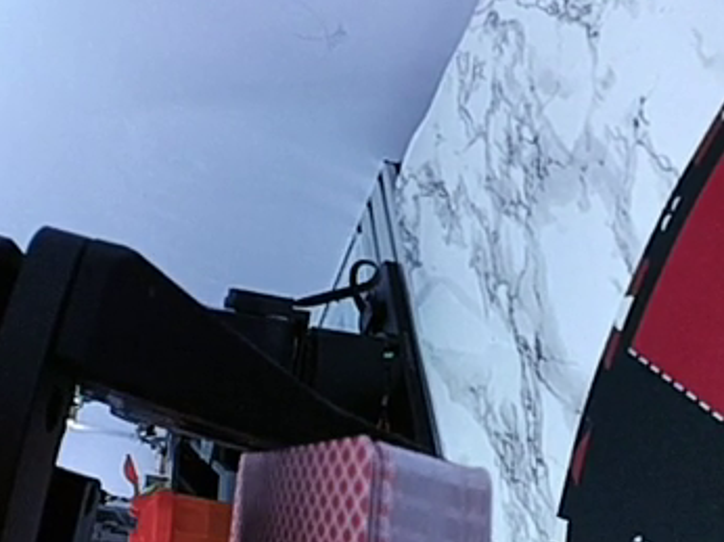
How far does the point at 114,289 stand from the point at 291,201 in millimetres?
565

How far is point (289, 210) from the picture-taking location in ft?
2.210

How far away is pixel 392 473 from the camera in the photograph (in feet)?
0.251

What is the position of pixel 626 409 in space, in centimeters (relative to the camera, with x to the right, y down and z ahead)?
(9.8, 5.2, 25.4)

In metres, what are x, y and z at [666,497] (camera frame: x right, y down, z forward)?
(0.102, 0.077, 0.221)

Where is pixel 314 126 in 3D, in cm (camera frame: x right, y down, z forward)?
(-4.1, -12.4, 61.4)

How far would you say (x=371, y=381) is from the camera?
18.53 inches

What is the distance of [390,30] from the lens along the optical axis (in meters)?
0.556

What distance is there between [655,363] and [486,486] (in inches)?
7.35

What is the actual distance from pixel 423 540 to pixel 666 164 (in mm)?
228

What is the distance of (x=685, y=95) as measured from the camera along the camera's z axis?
0.256 m

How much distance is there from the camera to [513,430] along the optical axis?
0.336 metres

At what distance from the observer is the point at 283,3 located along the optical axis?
532 millimetres

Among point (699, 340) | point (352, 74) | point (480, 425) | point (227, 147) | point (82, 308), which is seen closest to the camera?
point (82, 308)

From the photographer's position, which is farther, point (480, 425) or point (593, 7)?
point (480, 425)

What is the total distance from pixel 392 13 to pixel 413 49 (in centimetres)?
3.7

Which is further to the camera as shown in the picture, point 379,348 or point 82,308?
point 379,348

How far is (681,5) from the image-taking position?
26.6 cm

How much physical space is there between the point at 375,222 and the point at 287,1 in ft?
0.683

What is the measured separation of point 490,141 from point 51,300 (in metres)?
0.359

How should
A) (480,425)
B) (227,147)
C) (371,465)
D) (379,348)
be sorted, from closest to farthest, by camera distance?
(371,465) < (480,425) < (379,348) < (227,147)

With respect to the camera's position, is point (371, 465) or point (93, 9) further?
point (93, 9)

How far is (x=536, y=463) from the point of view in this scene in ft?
1.014
